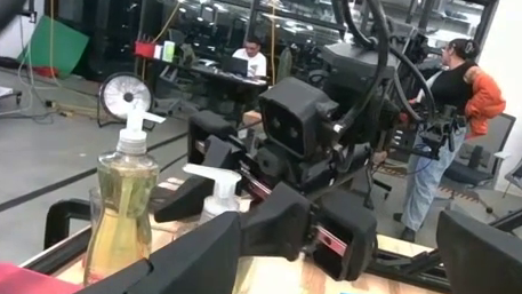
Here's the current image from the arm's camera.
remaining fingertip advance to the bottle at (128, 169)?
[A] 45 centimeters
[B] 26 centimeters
[B]
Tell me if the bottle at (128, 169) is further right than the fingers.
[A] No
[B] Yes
[A]
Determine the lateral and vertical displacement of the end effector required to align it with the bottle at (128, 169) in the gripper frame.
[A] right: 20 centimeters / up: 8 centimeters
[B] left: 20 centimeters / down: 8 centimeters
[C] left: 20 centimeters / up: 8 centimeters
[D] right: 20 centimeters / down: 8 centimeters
[B]
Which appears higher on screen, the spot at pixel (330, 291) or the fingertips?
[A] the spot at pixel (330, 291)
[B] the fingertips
[B]
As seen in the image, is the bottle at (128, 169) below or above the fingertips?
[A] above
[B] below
[A]
